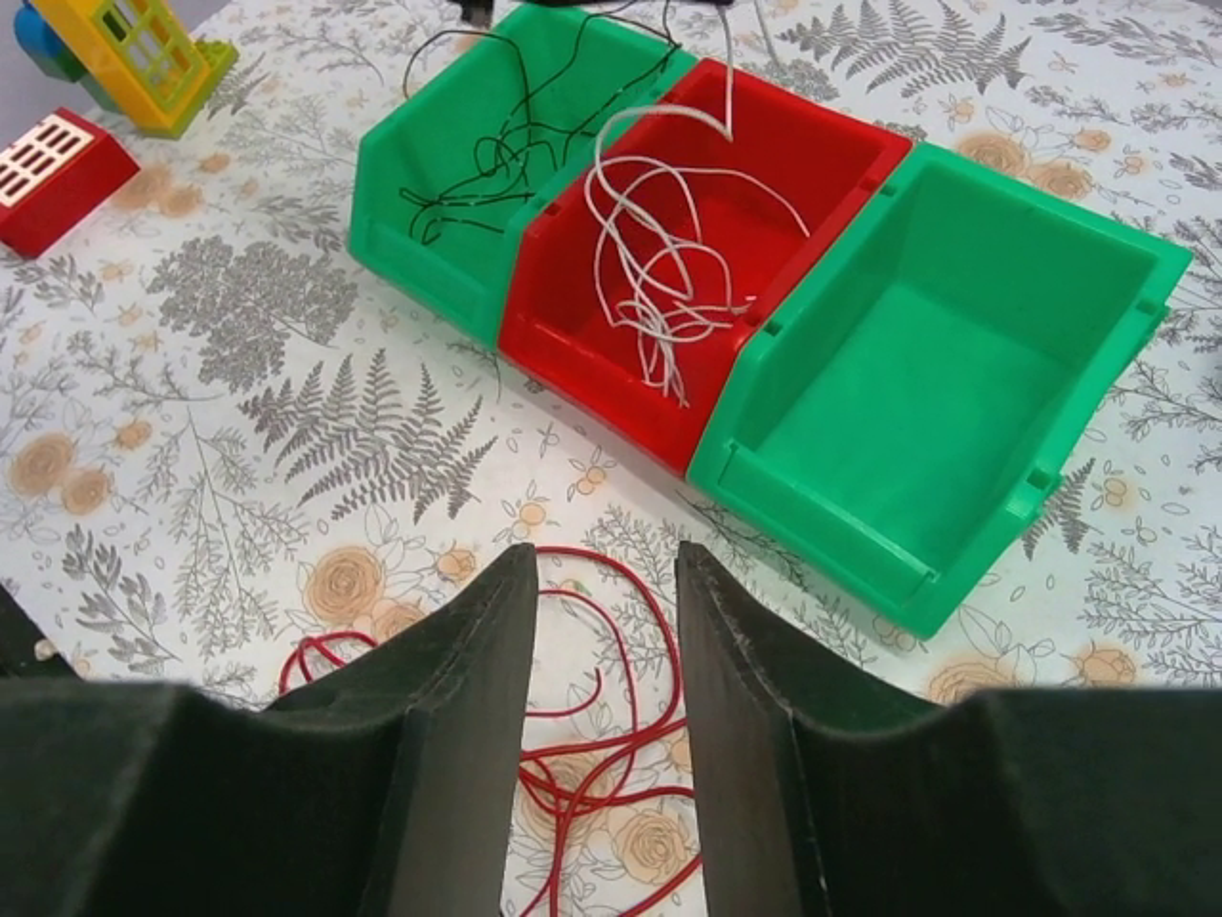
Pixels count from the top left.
**Question:** The green tray at (898, 425) length? Measure in mm.
**Answer:** 183 millimetres

**Question:** Could you tell me the width of the green tray at (898, 425)? Measure in mm.
**Answer:** 118 millimetres

**Question:** Which object has the greater depth, the green tray at (898, 425) or the red block at (65, 167)?
**Answer:** the red block

